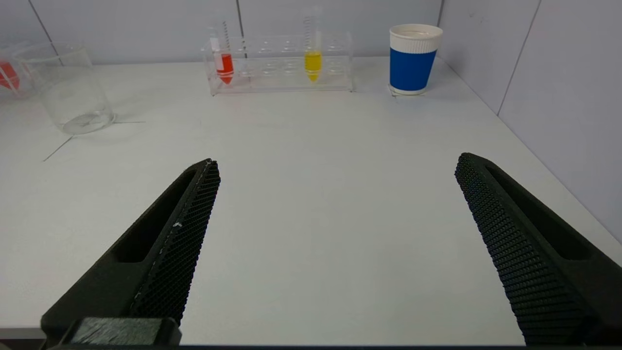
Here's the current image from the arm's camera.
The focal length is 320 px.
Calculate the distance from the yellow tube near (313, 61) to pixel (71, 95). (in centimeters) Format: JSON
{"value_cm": 33.8}
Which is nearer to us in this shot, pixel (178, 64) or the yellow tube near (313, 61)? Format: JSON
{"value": "yellow tube near (313, 61)"}
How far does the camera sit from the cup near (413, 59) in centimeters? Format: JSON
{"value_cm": 45.9}
